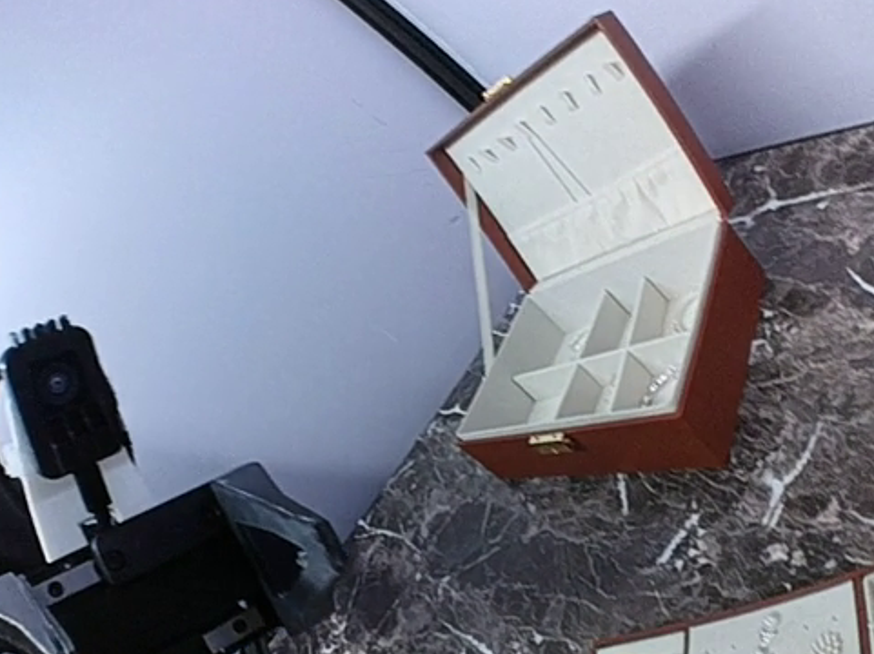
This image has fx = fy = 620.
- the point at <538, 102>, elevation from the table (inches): 7.6
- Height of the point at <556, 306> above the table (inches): 1.6
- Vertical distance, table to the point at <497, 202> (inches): 5.6
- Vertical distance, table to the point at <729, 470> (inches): 0.0
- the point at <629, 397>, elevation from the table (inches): 1.0
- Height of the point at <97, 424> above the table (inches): 11.7
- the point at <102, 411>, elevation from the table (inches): 11.8
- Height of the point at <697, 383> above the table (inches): 1.9
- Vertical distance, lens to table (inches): 11.5
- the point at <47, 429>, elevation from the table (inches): 12.3
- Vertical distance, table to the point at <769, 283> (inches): 0.0
